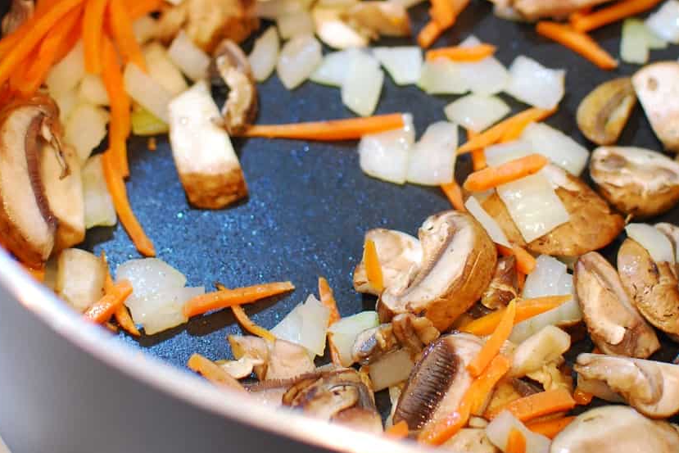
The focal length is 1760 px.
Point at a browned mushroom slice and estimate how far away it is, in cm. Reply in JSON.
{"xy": [32, 181], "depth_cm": 44.3}
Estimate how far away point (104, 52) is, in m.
0.488
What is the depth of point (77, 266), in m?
0.452
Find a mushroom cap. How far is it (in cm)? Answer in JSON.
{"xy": [617, 441], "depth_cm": 40.7}
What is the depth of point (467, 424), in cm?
41.8
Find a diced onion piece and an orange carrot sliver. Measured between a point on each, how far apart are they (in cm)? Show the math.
Diced onion piece: at (156, 293), depth ≈ 45.0 cm
Orange carrot sliver: at (328, 129), depth ≈ 48.8 cm
Offset across the image ≈ 5.9 cm
Depth offset = 48.8 - 45.0 = 3.8 cm
Straight-line distance = √(offset across the image² + depth offset²) = √(5.9² + 3.8²) = 7.0 cm
